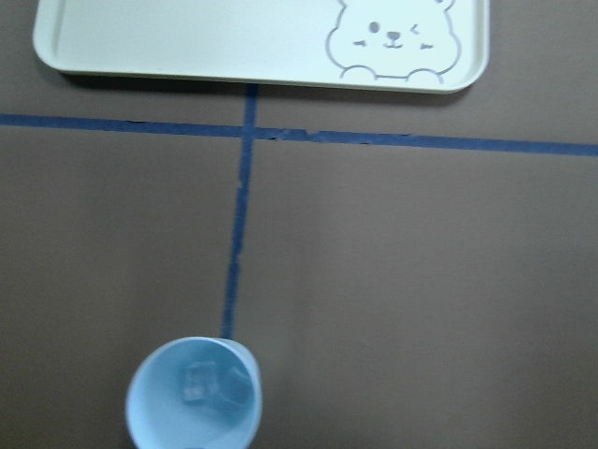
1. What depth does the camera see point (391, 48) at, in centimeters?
The distance between the lens and point (391, 48) is 36.7 centimeters.
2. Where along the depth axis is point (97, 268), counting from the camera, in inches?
The distance from the camera to point (97, 268) is 13.6 inches.
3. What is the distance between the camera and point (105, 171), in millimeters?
Relative to the camera, point (105, 171) sits at a depth of 358 millimeters.
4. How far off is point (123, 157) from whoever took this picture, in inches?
The distance from the camera to point (123, 157) is 14.1 inches.
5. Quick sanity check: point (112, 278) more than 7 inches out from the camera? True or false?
true
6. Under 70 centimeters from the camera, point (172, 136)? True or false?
true
